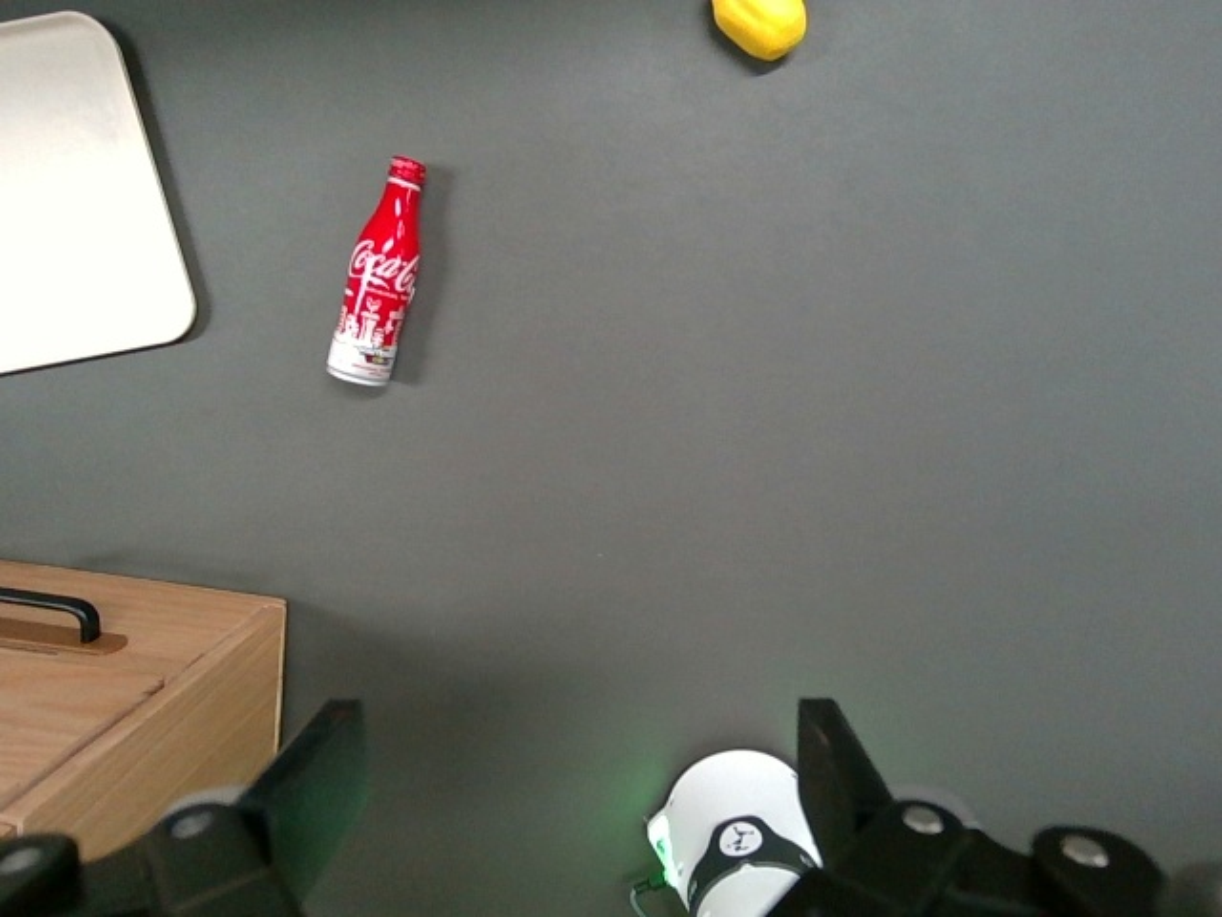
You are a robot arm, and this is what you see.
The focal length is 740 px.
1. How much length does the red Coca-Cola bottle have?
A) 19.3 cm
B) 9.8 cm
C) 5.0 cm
A
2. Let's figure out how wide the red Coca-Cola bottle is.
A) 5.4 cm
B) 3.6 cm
A
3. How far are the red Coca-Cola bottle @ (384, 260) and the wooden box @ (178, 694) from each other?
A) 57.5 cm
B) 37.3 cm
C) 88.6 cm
B
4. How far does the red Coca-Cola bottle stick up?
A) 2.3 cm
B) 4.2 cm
B
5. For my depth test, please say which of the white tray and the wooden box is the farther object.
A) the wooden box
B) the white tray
B
